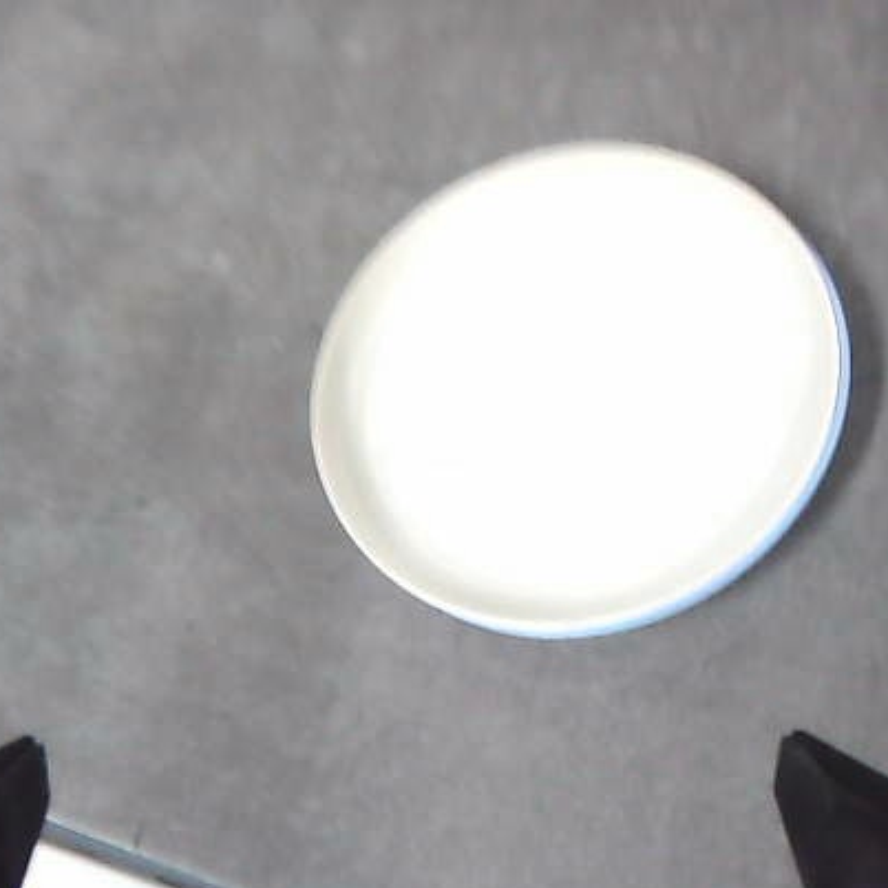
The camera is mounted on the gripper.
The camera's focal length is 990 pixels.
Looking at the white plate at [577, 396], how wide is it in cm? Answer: 20
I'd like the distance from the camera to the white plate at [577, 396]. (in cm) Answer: 41
